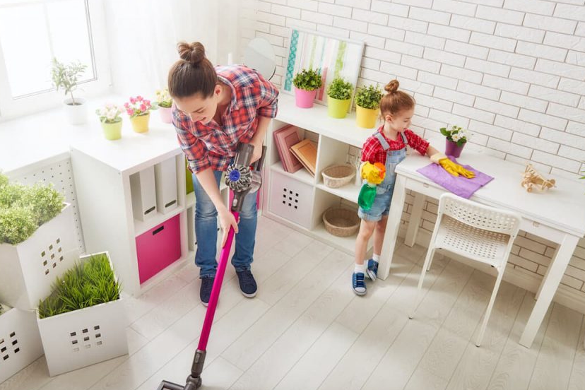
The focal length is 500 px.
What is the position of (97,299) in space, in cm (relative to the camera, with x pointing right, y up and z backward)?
(-79, -43, -207)

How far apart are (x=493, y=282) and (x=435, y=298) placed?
0.41 meters

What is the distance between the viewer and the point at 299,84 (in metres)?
2.92

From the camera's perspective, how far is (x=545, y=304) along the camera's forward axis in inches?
90.1

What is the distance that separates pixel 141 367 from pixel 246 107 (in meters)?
1.20

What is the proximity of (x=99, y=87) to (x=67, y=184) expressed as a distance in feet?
2.54

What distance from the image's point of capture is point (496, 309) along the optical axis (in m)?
2.64

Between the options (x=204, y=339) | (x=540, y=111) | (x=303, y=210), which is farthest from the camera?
(x=303, y=210)

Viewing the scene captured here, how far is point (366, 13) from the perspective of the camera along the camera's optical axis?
275cm

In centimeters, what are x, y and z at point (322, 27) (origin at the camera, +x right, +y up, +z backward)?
(18, 99, -294)

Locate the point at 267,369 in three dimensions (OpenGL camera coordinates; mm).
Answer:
(-109, -760, -2197)

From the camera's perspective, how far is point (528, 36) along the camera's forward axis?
91.5 inches

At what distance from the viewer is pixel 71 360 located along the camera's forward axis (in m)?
2.10

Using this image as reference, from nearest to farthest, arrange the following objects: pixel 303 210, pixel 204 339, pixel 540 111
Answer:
pixel 204 339 → pixel 540 111 → pixel 303 210

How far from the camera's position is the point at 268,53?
2.97m

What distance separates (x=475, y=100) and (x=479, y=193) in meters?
0.58

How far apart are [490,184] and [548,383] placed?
924 millimetres

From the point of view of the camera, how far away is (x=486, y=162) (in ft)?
8.37

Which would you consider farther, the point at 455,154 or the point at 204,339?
the point at 455,154

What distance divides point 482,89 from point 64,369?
233cm

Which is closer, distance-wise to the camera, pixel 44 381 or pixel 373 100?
pixel 44 381

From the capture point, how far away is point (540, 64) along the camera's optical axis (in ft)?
7.66

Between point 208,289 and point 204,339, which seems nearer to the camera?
point 204,339
